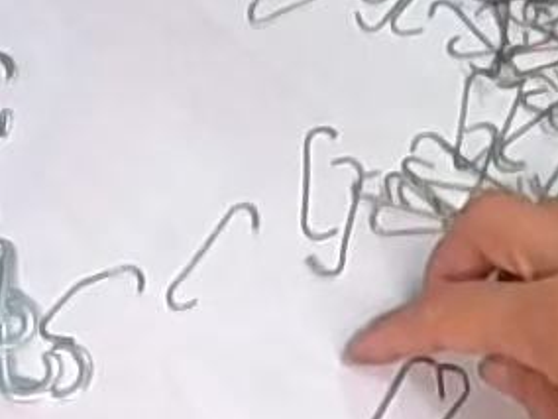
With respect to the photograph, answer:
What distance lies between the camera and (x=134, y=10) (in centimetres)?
40.6

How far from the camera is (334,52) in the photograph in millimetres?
403

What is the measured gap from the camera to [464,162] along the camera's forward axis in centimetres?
38.5

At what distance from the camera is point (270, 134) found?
384 mm

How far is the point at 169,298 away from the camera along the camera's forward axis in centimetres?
35.5

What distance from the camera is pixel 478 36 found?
0.409 m

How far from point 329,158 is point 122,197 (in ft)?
0.232

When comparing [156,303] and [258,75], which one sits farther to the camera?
[258,75]

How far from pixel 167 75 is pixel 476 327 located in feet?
0.498

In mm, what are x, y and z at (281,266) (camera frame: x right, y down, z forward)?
(1, 18, 363)

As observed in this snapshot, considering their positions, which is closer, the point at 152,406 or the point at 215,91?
the point at 152,406

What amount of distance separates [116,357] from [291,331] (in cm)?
5.5

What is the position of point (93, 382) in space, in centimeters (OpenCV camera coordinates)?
(-5.6, 5.2, 34.1)

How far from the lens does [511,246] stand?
31.7cm

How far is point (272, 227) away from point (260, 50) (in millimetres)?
71

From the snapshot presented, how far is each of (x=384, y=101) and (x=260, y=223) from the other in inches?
2.57

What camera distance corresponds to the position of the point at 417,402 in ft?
1.131

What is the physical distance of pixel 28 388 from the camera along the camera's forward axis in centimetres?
33.7

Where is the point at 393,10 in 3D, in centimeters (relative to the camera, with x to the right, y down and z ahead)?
(4.2, -7.3, 41.3)

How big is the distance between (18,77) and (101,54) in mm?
30

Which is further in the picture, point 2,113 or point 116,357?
point 2,113
